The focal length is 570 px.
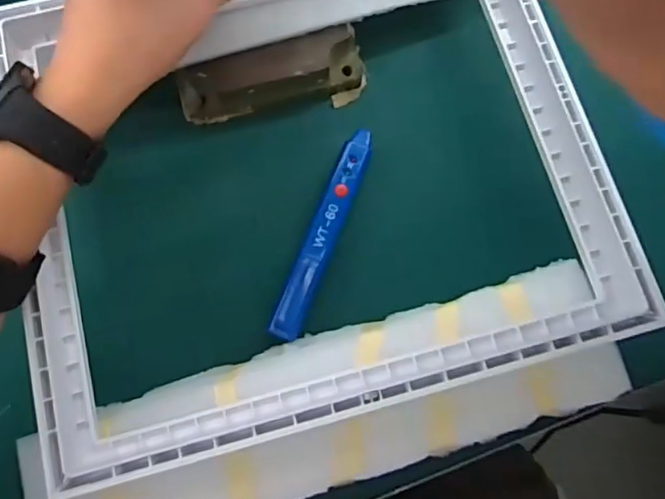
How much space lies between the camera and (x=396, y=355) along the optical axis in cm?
32.4

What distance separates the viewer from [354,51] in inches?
14.90

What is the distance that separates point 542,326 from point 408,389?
0.281 ft

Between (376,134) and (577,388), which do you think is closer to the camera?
(577,388)

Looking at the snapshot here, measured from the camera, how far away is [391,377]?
0.319 meters

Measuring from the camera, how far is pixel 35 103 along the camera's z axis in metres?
0.244

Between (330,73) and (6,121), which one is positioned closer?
(6,121)

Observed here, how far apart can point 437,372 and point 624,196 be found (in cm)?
14.0

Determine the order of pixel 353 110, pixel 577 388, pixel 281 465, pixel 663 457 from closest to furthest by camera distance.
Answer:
pixel 281 465, pixel 577 388, pixel 353 110, pixel 663 457

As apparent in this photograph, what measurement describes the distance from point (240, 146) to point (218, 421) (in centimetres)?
18.5

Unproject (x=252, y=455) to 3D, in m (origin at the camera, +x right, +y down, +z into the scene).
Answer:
(-0.043, 0.106, 0.309)

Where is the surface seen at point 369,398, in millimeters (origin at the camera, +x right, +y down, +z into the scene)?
(18, 74, 300)

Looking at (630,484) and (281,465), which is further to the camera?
(630,484)

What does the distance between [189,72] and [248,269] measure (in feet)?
0.465

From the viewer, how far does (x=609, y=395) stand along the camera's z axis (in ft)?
1.120

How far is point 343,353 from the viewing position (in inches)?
13.01

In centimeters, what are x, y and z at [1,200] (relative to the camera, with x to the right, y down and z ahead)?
(-15.0, -2.2, 24.5)

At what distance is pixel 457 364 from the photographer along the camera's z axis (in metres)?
0.321

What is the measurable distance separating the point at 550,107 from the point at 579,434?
530 mm

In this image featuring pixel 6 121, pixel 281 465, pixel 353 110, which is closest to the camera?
pixel 6 121

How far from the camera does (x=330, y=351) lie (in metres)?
0.335

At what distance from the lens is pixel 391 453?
323 millimetres

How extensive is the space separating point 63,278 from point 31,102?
0.354 ft
